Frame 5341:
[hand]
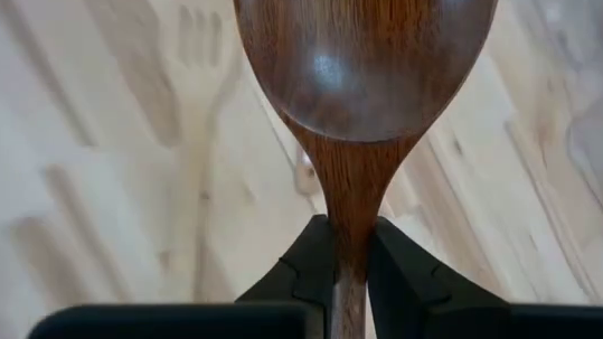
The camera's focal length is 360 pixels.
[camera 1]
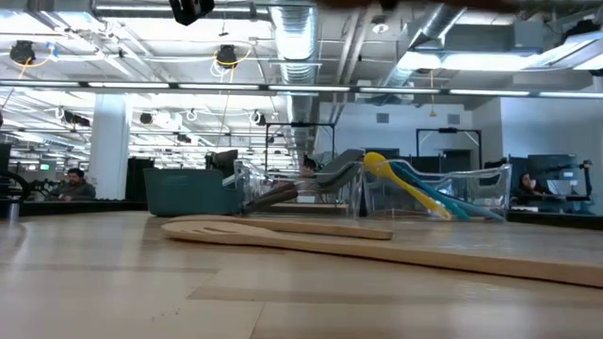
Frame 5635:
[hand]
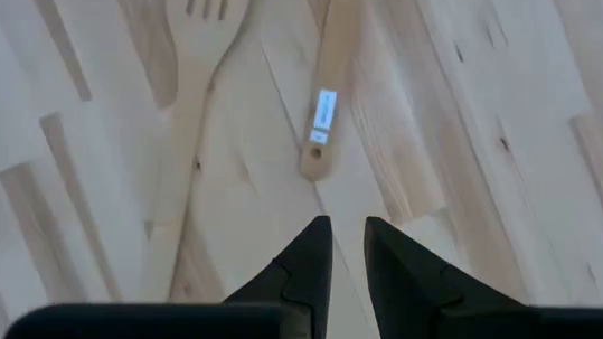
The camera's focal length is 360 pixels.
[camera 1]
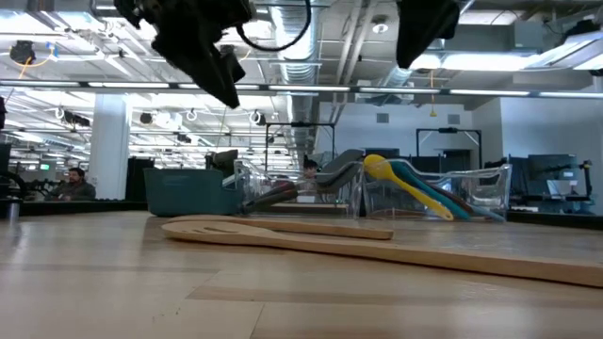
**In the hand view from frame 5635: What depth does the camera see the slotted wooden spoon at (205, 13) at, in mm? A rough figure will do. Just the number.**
272

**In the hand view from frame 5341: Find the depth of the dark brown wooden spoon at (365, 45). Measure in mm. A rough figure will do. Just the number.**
78

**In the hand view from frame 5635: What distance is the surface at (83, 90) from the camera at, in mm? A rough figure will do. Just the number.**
277

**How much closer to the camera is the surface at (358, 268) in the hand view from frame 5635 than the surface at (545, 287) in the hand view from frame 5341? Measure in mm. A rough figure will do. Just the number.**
71

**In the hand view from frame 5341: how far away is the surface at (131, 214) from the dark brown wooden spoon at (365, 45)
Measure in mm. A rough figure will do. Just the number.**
273

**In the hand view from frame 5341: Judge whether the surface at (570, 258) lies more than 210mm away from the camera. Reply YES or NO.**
YES

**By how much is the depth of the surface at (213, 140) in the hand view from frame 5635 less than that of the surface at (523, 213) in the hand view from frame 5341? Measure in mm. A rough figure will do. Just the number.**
68

